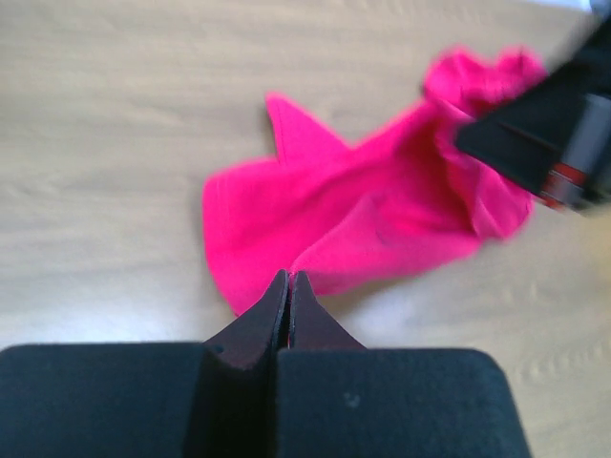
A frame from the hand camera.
**Question:** Which one's nearer, the surface at (x=406, y=52) or the surface at (x=138, y=328)?
**Answer:** the surface at (x=138, y=328)

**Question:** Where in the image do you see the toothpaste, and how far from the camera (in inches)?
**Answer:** no toothpaste visible

